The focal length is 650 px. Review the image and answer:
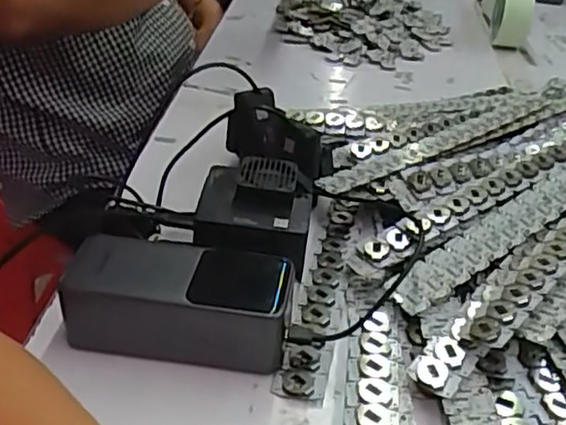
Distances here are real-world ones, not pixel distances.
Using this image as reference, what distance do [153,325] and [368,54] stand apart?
1.758ft

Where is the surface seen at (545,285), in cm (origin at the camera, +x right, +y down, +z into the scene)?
(16.2, 4.5, 39.4)

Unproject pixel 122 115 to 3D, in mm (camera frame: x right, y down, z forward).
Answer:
(-202, -122, 834)

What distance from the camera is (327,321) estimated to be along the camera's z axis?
1.355 feet

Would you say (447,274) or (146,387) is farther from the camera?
(447,274)

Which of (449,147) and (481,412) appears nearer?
(481,412)

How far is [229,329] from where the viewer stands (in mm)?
371

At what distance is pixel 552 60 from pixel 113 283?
2.192ft

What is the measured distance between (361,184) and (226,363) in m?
0.186

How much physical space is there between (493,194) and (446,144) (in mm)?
92

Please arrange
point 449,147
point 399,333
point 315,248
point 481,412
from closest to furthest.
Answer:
point 481,412, point 399,333, point 315,248, point 449,147

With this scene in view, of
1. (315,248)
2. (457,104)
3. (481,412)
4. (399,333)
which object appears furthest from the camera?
(457,104)

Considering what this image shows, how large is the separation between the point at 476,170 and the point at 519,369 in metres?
0.169

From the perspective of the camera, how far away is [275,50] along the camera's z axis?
865 mm

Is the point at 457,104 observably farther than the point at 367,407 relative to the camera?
Yes

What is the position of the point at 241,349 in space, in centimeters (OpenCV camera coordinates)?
(-2.4, 7.9, 37.8)

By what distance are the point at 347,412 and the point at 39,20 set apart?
0.462 metres

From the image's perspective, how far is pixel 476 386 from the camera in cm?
36.8

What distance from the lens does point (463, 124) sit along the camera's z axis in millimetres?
564

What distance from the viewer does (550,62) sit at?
2.686 feet

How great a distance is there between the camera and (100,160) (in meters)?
0.838

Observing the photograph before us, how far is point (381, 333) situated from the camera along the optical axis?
0.403 metres

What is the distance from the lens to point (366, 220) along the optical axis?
0.511 metres
